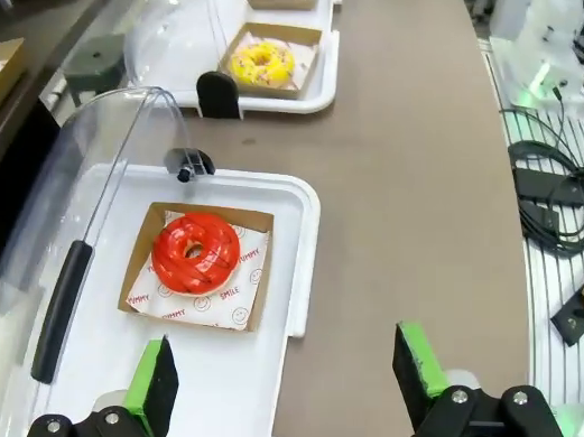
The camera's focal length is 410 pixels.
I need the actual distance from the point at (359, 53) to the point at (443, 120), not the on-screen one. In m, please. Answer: Estimated: 0.179 meters.
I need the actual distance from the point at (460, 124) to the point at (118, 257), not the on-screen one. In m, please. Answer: Estimated: 0.484 meters.
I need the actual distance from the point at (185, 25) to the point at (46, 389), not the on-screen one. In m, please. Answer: Estimated: 0.457 meters.
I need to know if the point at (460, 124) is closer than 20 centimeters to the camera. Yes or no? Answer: no
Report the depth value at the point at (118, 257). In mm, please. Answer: Depth: 439 millimeters.
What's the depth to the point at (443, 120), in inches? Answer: I'd estimate 21.1 inches.
